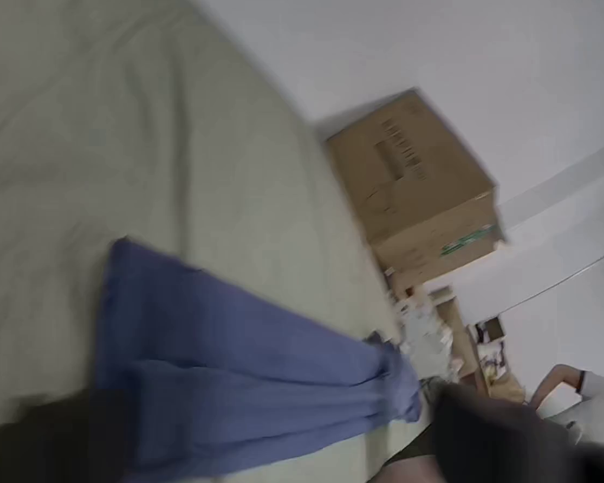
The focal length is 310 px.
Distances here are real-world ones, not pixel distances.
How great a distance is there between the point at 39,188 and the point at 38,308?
0.241 ft

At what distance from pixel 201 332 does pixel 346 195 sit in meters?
1.030

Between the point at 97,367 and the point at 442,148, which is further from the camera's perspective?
the point at 442,148

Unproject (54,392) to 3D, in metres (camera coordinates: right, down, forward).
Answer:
(-0.114, 0.071, 0.101)

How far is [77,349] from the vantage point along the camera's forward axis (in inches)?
4.85

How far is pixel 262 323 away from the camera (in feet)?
0.898

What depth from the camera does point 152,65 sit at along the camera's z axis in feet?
0.982

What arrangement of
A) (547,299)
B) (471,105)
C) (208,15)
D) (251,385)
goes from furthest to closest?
(547,299)
(471,105)
(208,15)
(251,385)

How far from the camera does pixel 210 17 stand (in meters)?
0.637

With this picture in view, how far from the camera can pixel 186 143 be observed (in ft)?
0.990

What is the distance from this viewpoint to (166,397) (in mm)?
153

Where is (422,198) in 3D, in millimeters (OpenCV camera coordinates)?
(420, -150, 1017)

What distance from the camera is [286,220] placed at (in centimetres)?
46.3

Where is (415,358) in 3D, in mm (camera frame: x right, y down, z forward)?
(388, 392, 954)

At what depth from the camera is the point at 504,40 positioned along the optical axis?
99.3 centimetres

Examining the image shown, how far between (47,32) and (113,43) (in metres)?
0.089

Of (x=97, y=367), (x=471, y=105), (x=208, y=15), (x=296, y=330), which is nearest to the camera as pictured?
(x=97, y=367)

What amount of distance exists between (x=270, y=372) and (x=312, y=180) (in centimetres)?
56.2

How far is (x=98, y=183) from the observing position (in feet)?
0.590

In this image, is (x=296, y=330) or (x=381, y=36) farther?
(x=381, y=36)

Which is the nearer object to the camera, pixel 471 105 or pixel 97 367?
pixel 97 367

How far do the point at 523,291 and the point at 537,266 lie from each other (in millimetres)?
303

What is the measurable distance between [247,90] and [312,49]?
0.576 meters
